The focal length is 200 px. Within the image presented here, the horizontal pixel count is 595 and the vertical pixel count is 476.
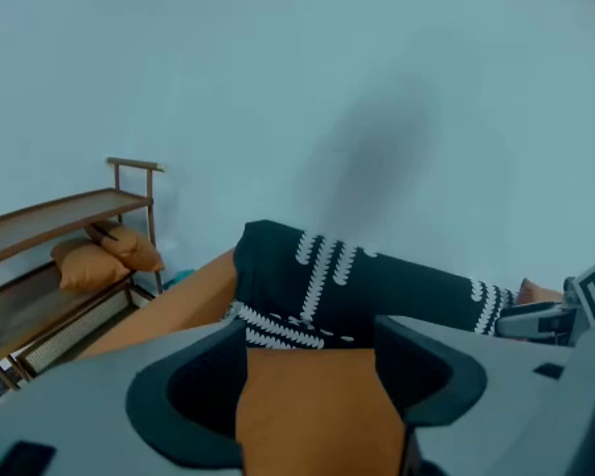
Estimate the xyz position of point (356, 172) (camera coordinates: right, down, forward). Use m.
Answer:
(0.169, -0.189, 0.541)

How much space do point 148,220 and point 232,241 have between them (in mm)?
313

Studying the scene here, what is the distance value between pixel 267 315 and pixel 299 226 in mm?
310

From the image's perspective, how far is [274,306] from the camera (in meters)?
0.644

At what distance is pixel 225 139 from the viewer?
62.4 cm

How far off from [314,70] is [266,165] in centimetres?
32.8

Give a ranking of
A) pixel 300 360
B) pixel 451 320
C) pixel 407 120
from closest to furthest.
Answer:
pixel 300 360 → pixel 407 120 → pixel 451 320

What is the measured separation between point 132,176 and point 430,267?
114.3 centimetres

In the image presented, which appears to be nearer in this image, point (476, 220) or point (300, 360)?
point (300, 360)

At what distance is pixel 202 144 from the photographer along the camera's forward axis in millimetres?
655

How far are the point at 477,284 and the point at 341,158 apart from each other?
0.603 meters

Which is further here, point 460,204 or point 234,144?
point 234,144

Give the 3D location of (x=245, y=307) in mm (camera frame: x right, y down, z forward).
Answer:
(-171, 228, 635)

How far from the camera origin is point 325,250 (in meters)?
0.600

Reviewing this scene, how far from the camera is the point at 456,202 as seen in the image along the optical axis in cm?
47.9

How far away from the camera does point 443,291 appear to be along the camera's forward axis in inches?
20.50

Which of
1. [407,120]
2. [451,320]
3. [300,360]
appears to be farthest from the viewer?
[451,320]

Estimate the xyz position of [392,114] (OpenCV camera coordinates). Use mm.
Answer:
(259, -341, 457)

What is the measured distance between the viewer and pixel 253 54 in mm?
498

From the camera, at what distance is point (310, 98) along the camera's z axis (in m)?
0.506

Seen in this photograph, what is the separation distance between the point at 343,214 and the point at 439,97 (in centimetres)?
45.0

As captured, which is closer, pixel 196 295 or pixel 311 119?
pixel 196 295

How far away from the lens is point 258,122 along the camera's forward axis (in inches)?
22.55
